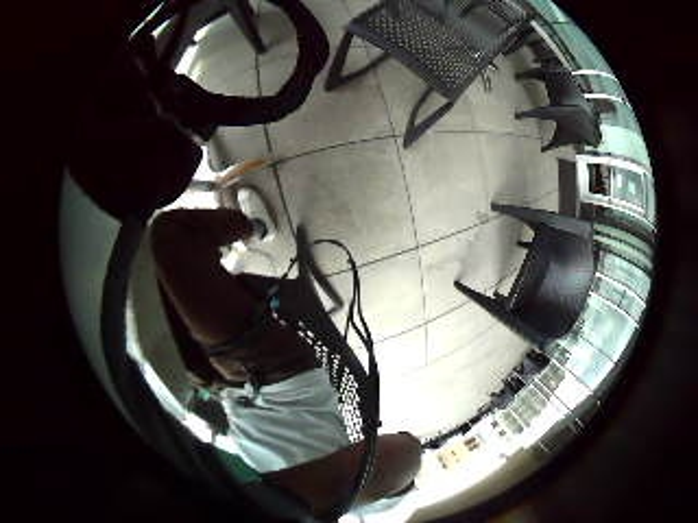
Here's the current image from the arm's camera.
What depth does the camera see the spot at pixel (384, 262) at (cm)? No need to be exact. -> 84 cm
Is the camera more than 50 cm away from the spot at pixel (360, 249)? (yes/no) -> Yes
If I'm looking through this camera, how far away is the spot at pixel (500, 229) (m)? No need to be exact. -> 0.90 m
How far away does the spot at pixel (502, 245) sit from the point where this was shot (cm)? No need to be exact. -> 95 cm
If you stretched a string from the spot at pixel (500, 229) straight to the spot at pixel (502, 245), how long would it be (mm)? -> 138 mm
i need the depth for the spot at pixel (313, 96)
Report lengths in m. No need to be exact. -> 0.56 m
